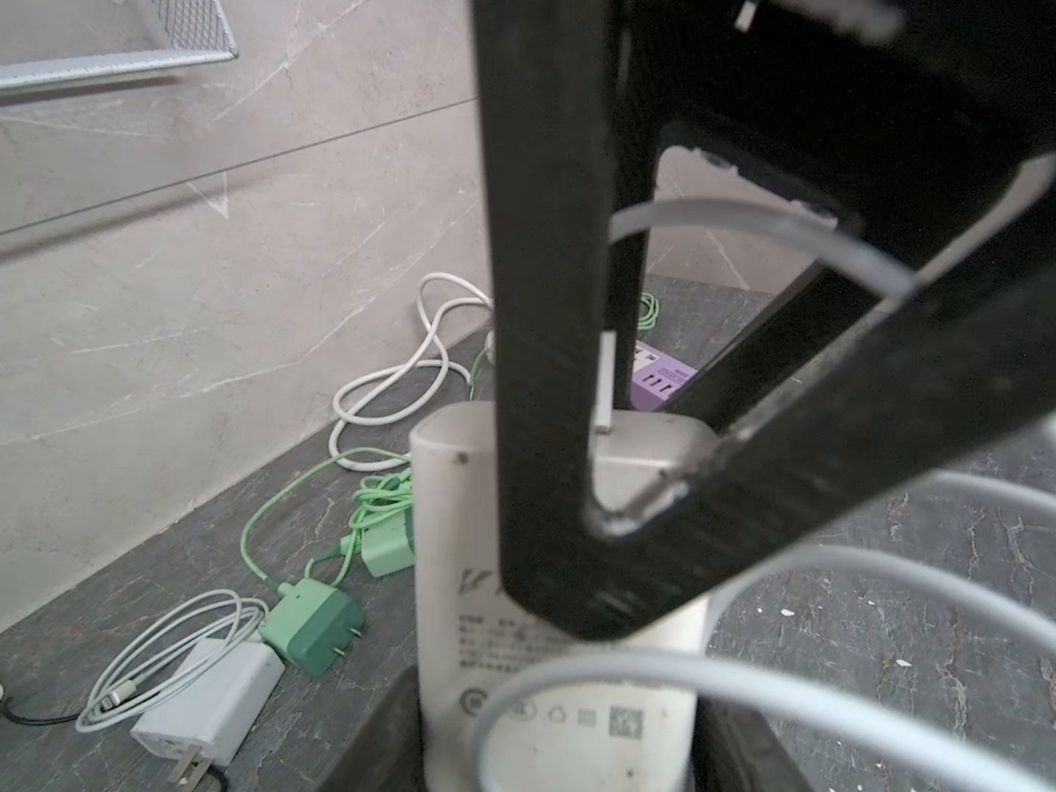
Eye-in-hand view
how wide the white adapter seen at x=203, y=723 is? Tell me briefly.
About 4.1 centimetres.

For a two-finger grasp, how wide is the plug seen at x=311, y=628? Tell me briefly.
5.2 centimetres, roughly.

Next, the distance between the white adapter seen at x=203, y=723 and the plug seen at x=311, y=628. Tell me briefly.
6.1 centimetres or so.

